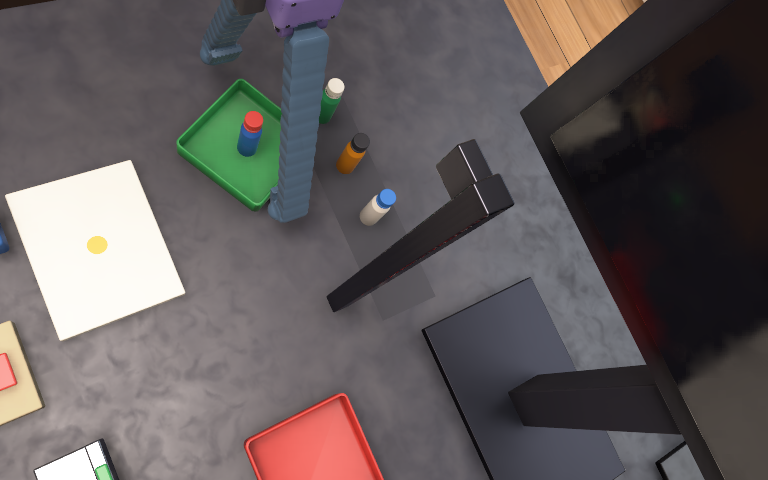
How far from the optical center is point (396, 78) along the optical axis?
88.1 centimetres

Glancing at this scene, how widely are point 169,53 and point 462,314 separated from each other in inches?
20.83

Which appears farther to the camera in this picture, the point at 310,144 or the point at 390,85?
the point at 390,85

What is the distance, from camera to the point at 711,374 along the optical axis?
44.4 cm

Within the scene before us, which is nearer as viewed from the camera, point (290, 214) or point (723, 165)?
point (723, 165)

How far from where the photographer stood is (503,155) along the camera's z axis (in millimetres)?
907

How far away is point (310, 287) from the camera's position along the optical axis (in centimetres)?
75.3

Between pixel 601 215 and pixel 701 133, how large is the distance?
4.62 inches

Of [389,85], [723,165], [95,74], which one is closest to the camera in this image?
[723,165]

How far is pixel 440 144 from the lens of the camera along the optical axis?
0.875 meters

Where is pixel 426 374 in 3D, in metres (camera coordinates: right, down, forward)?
(0.057, 0.179, 0.772)

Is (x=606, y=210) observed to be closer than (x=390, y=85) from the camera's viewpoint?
Yes

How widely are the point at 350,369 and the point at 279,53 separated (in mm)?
454

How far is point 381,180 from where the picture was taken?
827 millimetres

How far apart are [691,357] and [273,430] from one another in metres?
0.460

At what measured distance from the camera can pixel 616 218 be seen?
1.550 feet

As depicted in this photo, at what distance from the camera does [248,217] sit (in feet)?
2.465

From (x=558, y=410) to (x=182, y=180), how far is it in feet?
1.784

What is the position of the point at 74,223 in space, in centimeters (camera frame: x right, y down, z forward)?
(-35.8, -1.9, 67.1)

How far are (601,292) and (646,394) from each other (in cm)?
36.1

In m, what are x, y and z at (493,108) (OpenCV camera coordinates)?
(0.175, -0.210, 0.925)

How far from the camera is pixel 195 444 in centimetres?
66.2

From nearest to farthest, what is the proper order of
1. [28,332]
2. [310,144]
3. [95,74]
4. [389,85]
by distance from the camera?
1. [310,144]
2. [28,332]
3. [95,74]
4. [389,85]
